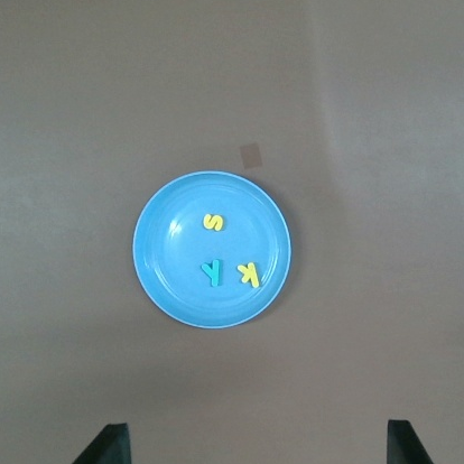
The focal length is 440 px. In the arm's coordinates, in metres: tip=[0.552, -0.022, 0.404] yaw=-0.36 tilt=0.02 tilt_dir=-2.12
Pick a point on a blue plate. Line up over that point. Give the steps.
Blue plate: at (193, 256)
Spot straight below the gripper: (281, 283)
Error right in the picture: about -0.114 m
Error up in the picture: about 0.036 m
Picture right, in the arm's axes = (cos(yaw), sin(yaw)) = (cos(-0.36), sin(-0.36)) = (0.936, -0.352)
Picture up, in the arm's axes = (-sin(yaw), cos(yaw)) = (0.352, 0.936)
Move = error right * picture right + error up * picture up = -0.114 * (0.936, -0.352) + 0.036 * (0.352, 0.936) = (-0.094, 0.074) m
New position = tip + move = (0.552, -0.022) + (-0.094, 0.074) = (0.458, 0.052) m
Length of the move = sqrt((-0.094)^2 + 0.074^2) = 0.120 m
Lined up to begin with (within 0.02 m)? 0.120 >= 0.02, so no
